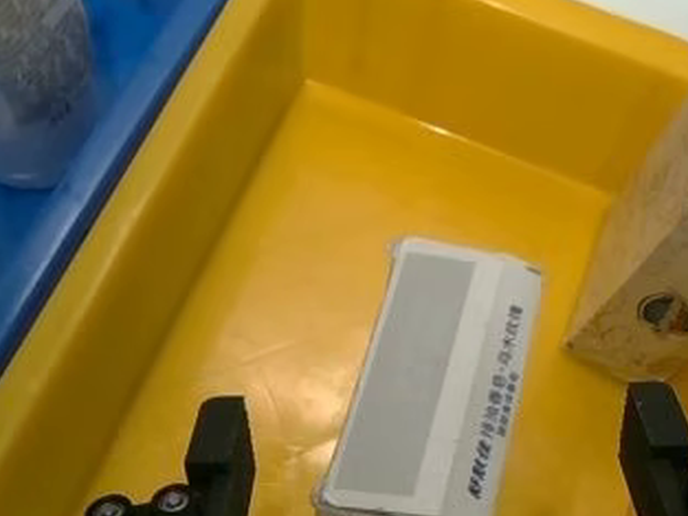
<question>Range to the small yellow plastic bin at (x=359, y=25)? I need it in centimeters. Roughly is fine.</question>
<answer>29 cm</answer>
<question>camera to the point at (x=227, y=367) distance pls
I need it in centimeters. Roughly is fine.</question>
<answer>27 cm</answer>
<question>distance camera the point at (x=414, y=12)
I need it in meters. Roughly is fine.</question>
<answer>0.27 m</answer>
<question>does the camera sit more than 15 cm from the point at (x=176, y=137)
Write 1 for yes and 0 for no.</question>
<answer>1</answer>
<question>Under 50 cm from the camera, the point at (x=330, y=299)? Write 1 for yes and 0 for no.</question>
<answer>1</answer>
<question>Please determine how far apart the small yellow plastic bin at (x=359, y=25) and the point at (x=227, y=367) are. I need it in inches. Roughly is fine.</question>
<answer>5 in</answer>
